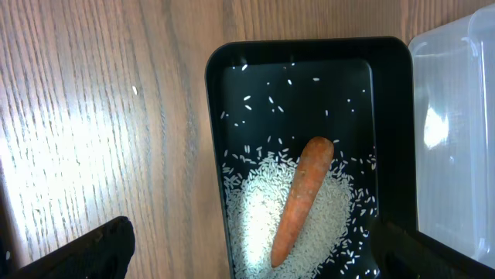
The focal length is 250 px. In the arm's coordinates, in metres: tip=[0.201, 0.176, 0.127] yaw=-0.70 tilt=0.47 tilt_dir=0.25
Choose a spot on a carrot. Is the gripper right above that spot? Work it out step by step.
Carrot: at (317, 156)
Going straight down, the gripper lands at: (205, 165)
Error right in the picture: about 0.095 m
Error up in the picture: about 0.010 m
Picture right, in the arm's axes = (cos(yaw), sin(yaw)) = (cos(-0.70), sin(-0.70)) = (0.765, -0.644)
Picture up, in the arm's axes = (-sin(yaw), cos(yaw)) = (0.644, 0.765)
Move = error right * picture right + error up * picture up = 0.095 * (0.765, -0.644) + 0.010 * (0.644, 0.765) = (0.079, -0.054) m
Target = tip + move = (0.201, 0.176) + (0.079, -0.054) = (0.280, 0.122) m
Length of the move = sqrt(0.079^2 + (-0.054)^2) = 0.096 m
Lined up (within 0.02 m)? 0.096 >= 0.02, so no
